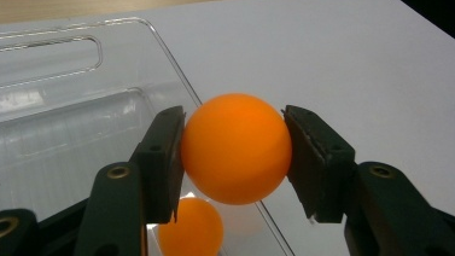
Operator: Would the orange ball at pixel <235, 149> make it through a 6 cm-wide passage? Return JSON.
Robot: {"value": true}
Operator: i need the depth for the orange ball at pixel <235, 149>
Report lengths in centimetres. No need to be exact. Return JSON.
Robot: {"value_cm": 7}
